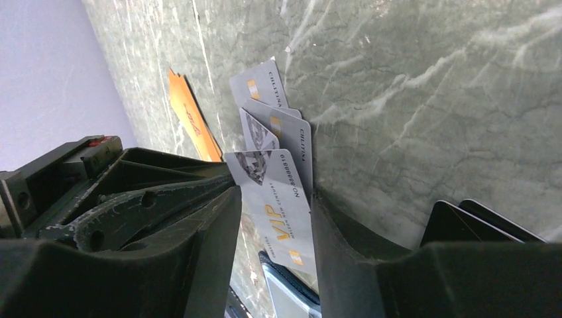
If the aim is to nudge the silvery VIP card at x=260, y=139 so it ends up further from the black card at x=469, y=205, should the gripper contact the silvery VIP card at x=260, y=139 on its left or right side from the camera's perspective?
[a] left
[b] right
b
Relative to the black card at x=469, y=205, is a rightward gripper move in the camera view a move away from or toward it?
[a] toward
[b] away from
a
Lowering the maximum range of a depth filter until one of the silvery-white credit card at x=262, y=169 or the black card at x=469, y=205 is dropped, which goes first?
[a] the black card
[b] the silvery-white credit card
b
